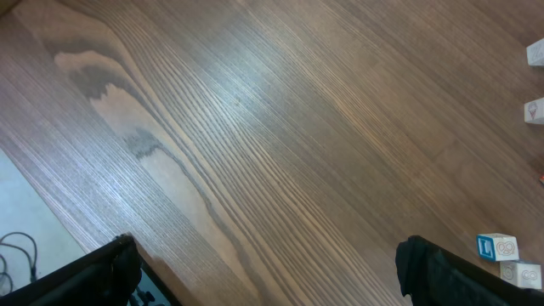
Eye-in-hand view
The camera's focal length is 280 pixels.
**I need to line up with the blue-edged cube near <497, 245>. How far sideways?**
29.5 cm right

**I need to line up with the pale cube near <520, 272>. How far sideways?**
32.2 cm right

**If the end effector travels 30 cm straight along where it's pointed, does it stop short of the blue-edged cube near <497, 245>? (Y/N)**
N

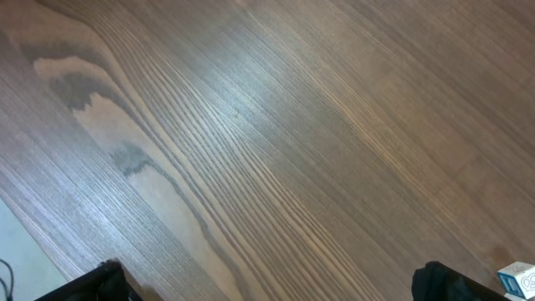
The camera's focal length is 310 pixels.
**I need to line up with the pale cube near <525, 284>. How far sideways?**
29.4 cm right

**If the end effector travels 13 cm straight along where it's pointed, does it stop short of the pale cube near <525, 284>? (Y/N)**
Y

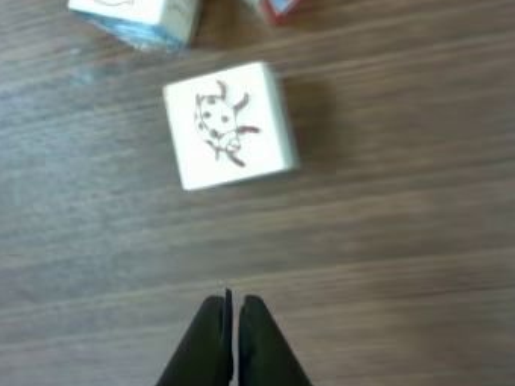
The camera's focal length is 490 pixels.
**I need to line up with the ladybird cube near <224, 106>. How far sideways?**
0.3 cm left

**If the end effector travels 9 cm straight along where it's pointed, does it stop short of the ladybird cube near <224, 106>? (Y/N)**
N

